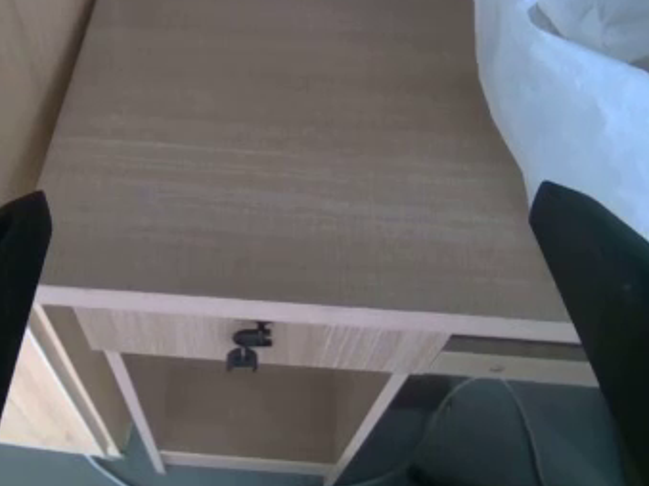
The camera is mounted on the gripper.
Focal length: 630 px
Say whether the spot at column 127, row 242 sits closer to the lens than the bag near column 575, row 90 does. no
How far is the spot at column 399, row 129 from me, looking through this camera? approximately 52.5 centimeters
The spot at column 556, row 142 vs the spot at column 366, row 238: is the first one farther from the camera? no
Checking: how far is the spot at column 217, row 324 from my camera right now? approximately 45.4 centimeters
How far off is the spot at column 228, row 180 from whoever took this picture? approximately 47.2 centimeters
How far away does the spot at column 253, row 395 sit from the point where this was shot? approximately 98.6 centimeters
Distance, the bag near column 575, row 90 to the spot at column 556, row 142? approximately 3.2 centimeters
